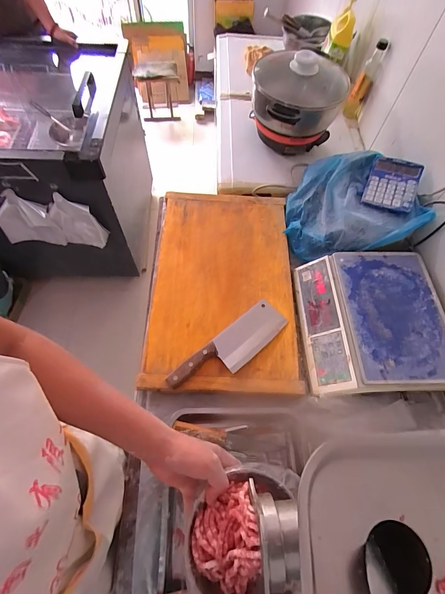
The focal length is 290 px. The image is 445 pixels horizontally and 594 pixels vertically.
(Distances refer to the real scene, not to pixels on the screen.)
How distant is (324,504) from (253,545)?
0.129 m

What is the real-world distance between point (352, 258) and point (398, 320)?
0.593 ft

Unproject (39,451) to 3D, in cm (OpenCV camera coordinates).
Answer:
(-18.9, 15.9, 30.2)

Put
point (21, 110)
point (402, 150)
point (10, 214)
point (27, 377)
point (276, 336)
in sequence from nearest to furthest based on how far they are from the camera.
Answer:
1. point (27, 377)
2. point (276, 336)
3. point (402, 150)
4. point (10, 214)
5. point (21, 110)

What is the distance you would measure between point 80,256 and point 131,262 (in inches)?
9.87

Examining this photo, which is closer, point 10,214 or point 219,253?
point 219,253

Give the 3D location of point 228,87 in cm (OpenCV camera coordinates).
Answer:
(3.1, -103.3, 144.5)

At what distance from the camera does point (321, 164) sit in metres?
0.839

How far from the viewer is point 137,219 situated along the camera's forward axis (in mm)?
1860

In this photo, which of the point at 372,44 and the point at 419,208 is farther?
the point at 372,44

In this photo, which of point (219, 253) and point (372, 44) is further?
point (372, 44)

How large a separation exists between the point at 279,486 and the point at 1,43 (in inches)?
71.67

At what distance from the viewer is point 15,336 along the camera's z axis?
1.250 feet

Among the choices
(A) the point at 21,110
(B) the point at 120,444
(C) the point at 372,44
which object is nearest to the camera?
(B) the point at 120,444

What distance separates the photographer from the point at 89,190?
3.425ft

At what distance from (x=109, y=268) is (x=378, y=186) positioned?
1.263 metres

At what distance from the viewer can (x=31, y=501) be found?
274 mm

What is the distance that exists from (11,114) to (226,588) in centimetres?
197.7

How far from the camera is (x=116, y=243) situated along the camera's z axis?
4.565 ft

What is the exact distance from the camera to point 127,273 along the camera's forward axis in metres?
1.569

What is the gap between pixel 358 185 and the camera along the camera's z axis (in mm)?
784

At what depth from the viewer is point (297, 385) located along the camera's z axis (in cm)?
64.8

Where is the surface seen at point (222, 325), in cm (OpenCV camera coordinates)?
(0.1, 6.9, 70.5)
